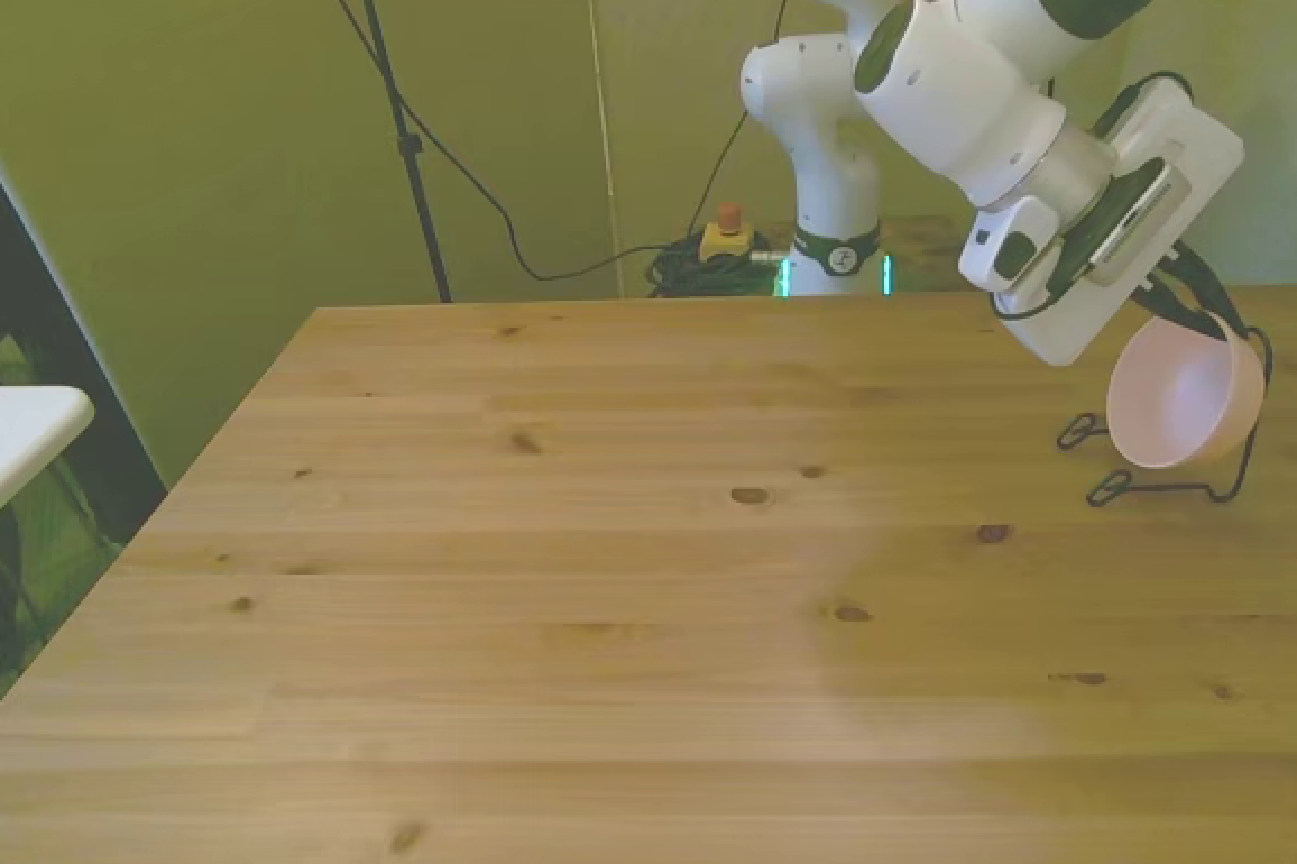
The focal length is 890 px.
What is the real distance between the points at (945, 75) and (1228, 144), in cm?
20.9
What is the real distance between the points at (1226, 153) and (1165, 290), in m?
0.099
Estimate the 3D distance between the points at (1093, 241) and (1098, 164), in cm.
5.9
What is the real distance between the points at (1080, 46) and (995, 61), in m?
0.069
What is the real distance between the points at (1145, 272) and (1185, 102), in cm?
11.7
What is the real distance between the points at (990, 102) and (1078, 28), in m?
0.078
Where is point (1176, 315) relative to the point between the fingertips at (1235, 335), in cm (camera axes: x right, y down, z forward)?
-5.1, -1.4, -1.6
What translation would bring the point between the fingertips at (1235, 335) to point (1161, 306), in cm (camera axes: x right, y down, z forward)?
-6.4, -2.0, -1.7
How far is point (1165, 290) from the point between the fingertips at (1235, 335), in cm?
7.2
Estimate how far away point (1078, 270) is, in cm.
62.6
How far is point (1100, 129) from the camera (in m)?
0.613
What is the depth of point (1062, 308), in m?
0.630
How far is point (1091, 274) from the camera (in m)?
0.625
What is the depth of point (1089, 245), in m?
0.622
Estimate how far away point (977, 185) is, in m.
0.604
